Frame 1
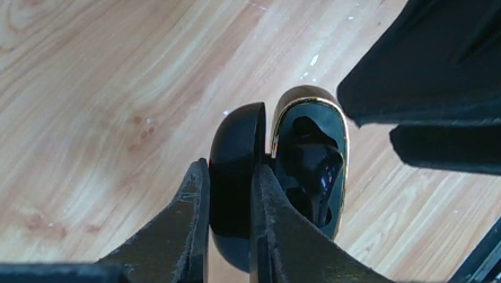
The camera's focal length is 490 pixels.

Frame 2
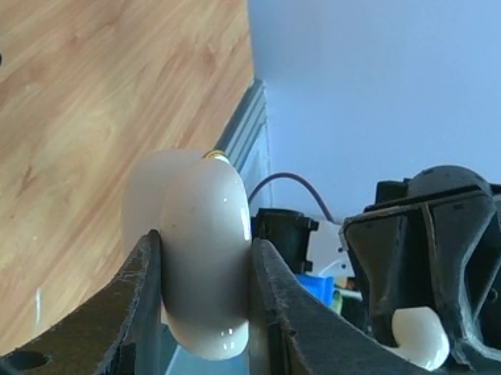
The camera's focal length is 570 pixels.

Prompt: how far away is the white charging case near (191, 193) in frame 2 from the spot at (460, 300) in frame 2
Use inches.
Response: Around 4 inches.

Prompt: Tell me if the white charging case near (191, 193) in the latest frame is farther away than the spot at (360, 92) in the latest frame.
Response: No.

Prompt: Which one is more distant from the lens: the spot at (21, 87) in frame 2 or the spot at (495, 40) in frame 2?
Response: The spot at (495, 40) in frame 2.

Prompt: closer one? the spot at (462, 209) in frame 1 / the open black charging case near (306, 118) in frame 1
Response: The open black charging case near (306, 118) in frame 1.

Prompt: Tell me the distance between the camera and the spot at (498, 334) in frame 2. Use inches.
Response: Around 9 inches.

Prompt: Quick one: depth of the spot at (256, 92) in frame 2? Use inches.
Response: Around 36 inches.

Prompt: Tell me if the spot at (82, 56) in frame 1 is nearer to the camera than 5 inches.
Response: No.

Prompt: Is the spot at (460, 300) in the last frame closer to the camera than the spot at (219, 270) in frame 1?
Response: Yes.

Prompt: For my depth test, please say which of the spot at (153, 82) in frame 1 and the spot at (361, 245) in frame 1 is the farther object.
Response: The spot at (361, 245) in frame 1.

